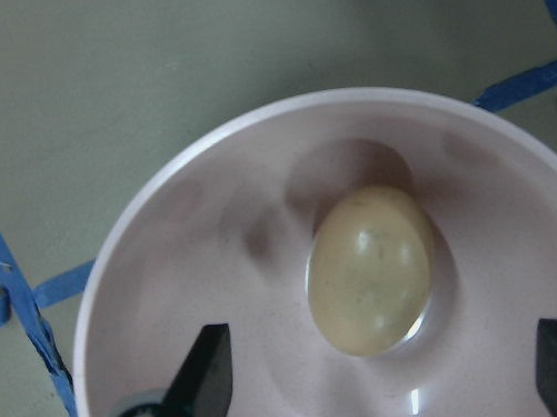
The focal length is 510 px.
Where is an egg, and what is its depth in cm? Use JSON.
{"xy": [370, 267], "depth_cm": 16.5}
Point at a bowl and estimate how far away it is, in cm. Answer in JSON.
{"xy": [209, 245], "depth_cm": 18.0}
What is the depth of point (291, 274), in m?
0.196
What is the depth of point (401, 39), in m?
0.195
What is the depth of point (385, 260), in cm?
16.5
